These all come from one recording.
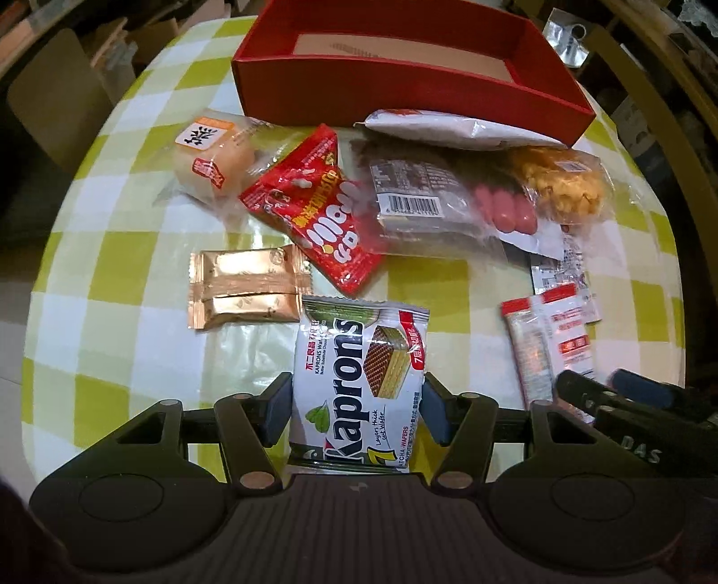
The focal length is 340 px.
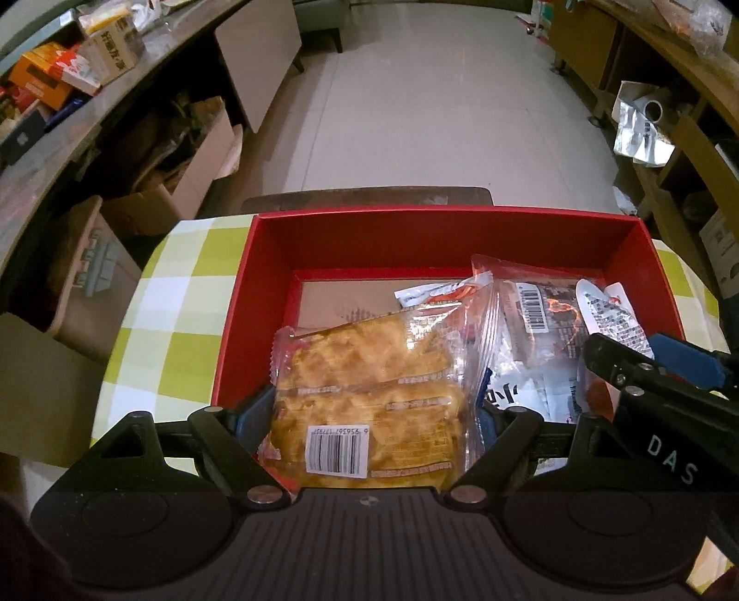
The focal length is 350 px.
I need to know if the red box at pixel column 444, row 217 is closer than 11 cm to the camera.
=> No.
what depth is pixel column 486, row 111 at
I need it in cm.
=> 79.3
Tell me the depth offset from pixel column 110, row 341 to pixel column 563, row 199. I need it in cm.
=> 30.2
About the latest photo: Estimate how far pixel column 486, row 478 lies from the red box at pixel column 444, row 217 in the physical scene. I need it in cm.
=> 17.6
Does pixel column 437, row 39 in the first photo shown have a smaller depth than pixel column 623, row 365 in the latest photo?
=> No.
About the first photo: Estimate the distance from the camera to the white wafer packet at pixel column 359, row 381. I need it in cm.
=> 13.9
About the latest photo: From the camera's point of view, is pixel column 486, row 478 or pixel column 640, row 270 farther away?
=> pixel column 640, row 270
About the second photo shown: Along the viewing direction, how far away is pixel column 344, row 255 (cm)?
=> 25.4
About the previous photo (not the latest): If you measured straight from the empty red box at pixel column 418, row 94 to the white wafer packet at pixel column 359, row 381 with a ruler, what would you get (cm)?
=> 20.3
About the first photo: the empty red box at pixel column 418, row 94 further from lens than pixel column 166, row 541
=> Yes.
